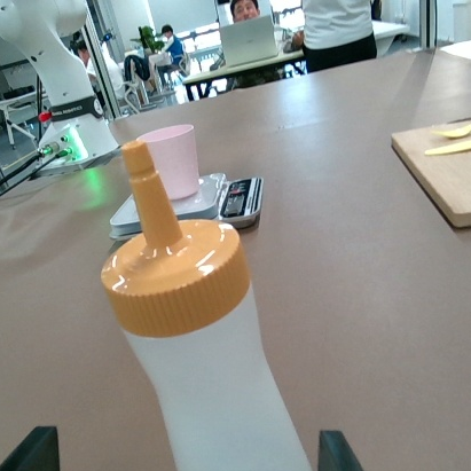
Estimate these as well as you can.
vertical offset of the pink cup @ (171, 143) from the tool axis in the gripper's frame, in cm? Go 17.9 centimeters up.
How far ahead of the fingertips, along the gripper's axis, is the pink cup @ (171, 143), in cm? Roughly 40.8 centimeters.
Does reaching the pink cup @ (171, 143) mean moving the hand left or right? The answer is left.
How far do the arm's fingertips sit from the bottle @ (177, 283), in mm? Around 62 millimeters, I'd say.
